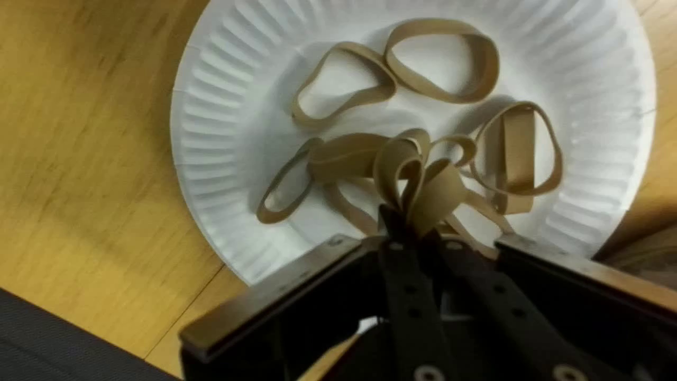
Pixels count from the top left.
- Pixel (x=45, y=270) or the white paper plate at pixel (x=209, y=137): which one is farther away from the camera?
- Pixel (x=45, y=270)
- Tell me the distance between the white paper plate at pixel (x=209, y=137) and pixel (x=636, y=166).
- Approx. 8.1 in
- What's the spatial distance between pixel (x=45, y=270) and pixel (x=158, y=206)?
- Approx. 4.2 in
